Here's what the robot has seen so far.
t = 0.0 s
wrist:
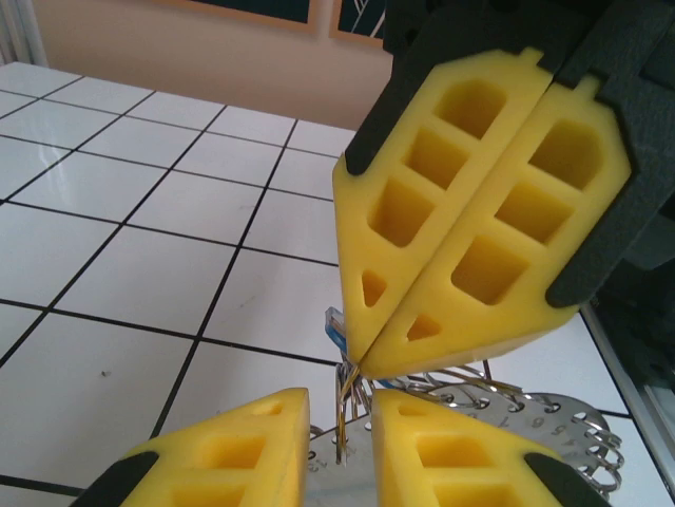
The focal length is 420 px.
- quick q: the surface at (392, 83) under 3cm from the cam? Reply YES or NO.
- NO
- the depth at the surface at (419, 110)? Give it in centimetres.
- 7.8cm
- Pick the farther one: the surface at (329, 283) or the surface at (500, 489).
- the surface at (329, 283)
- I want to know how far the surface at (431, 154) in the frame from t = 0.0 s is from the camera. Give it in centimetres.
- 8.0cm
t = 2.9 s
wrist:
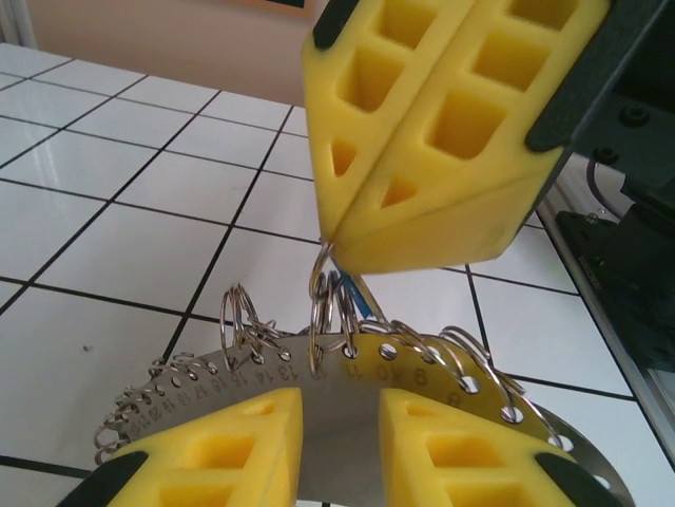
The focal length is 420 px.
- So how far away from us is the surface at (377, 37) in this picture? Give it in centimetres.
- 7.4cm
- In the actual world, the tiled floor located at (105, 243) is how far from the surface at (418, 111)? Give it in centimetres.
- 29.1cm
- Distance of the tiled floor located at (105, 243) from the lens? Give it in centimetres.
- 29.9cm
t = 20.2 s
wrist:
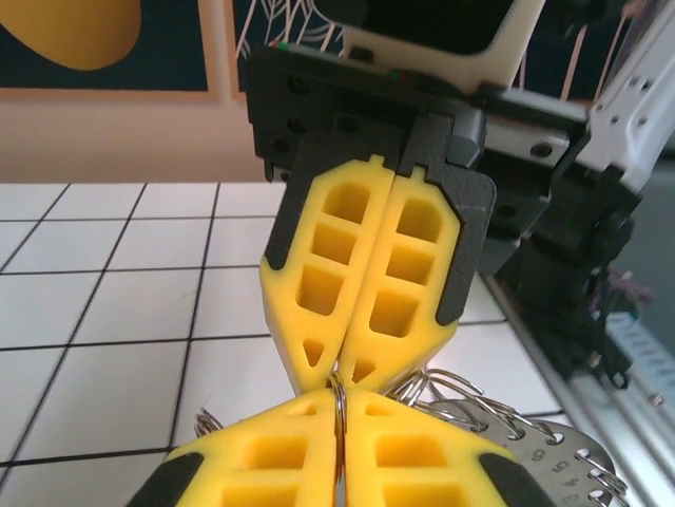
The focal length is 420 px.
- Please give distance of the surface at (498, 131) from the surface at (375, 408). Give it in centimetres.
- 9.0cm
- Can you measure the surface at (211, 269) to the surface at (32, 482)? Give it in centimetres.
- 22.9cm
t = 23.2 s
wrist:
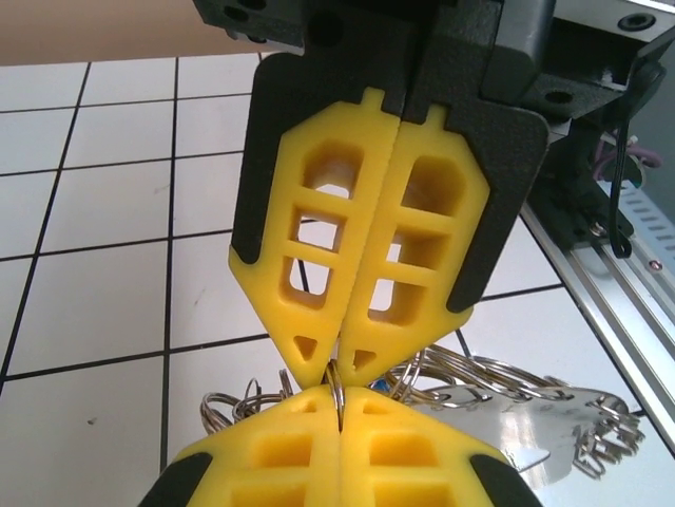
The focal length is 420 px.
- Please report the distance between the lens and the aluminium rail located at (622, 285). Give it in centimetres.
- 32.8cm
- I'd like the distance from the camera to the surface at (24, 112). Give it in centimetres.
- 42.7cm
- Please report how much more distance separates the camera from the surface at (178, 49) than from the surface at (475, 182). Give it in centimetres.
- 46.9cm
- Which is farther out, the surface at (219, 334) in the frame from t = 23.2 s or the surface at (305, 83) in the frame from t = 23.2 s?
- the surface at (219, 334) in the frame from t = 23.2 s
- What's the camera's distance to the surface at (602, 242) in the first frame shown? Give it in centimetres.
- 6.8cm
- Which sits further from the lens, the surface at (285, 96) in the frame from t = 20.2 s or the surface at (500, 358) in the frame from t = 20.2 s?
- the surface at (500, 358) in the frame from t = 20.2 s
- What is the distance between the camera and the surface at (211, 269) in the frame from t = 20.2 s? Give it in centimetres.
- 44.2cm
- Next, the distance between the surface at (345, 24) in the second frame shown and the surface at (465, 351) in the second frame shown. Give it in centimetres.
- 7.0cm
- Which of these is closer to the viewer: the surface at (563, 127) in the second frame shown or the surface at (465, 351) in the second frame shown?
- the surface at (563, 127) in the second frame shown
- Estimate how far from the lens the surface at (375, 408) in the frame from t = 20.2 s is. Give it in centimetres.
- 8.2cm
